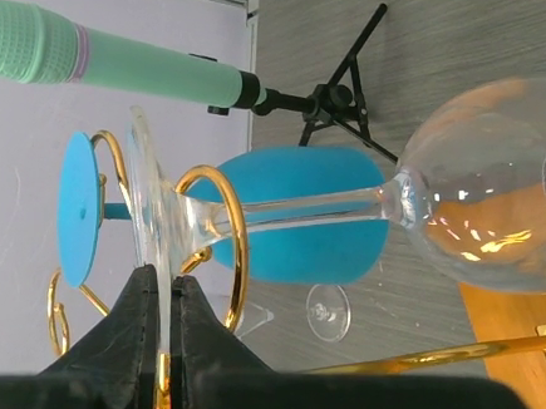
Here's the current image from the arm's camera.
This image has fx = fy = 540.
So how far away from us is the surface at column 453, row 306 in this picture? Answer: 493mm
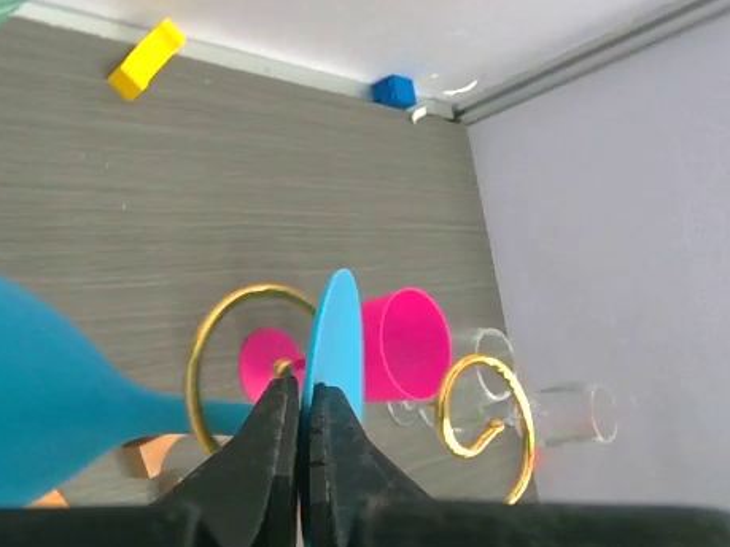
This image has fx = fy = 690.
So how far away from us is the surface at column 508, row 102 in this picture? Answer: 942mm
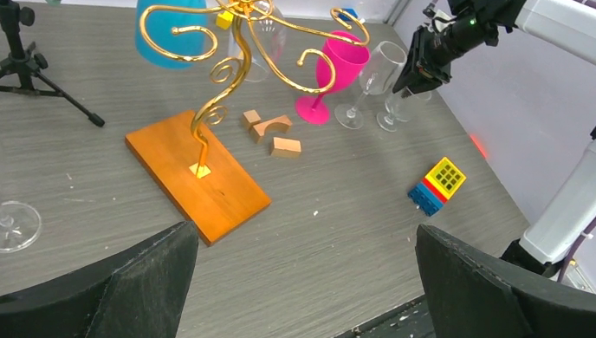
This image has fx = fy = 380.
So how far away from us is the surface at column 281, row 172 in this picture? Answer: 661mm
